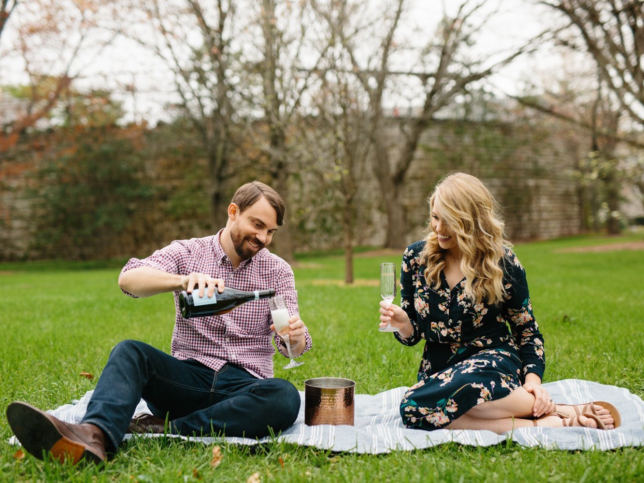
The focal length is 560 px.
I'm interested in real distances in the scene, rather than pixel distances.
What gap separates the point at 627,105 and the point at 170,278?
14.1 m

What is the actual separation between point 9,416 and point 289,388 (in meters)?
1.27

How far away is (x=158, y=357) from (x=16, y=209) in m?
19.9

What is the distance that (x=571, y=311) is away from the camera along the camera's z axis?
21.7ft

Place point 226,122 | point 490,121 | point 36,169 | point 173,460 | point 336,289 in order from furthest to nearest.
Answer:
point 490,121 → point 36,169 → point 226,122 → point 336,289 → point 173,460

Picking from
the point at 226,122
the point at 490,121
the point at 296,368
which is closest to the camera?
the point at 296,368

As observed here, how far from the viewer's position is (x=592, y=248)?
57.7 ft

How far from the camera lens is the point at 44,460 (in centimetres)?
229

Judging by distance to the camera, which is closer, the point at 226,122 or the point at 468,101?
the point at 226,122

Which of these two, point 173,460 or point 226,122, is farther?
point 226,122

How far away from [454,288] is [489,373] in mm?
490

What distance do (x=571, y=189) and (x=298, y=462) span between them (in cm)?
2756

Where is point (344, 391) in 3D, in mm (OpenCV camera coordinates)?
(121, 801, 2954)

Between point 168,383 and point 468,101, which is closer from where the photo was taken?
point 168,383

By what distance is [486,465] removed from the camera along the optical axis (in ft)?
8.08

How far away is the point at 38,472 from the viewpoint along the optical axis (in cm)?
235

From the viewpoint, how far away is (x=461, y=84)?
13726mm

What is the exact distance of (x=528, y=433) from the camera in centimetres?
277

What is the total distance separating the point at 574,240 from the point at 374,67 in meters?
16.2

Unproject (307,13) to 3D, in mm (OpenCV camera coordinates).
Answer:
(-266, -4174, 10170)

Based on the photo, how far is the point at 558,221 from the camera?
1038 inches

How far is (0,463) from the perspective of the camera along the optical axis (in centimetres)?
245

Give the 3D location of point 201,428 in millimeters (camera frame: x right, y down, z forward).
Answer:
(-605, 937, 2775)
